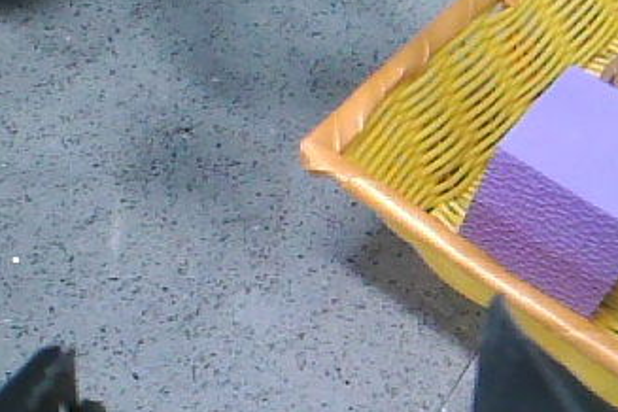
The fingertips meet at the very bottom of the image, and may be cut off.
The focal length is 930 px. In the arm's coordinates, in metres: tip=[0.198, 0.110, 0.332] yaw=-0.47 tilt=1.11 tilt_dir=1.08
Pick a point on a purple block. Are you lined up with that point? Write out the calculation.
Purple block: pixel (586, 189)
Spot straight below the gripper: below the picture
Gap right in the picture ≈ 0.112 m
Gap up in the picture ≈ 0.155 m
Picture right, in the arm's axes = (cos(yaw), sin(yaw)) = (cos(-0.47), sin(-0.47)) = (0.892, -0.453)
Picture up, in the arm's axes = (-sin(yaw), cos(yaw)) = (0.453, 0.892)
Move = gap right × picture right + gap up × picture up = 0.112 × (0.892, -0.453) + 0.155 × (0.453, 0.892) = (0.170, 0.088) m
New position = tip + move = (0.198, 0.110) + (0.170, 0.088) = (0.368, 0.198) m
Distance to move = √(0.170² + 0.088²) = 0.191 m
Lined up (within 0.02 m)? 0.191 ≥ 0.02, so no
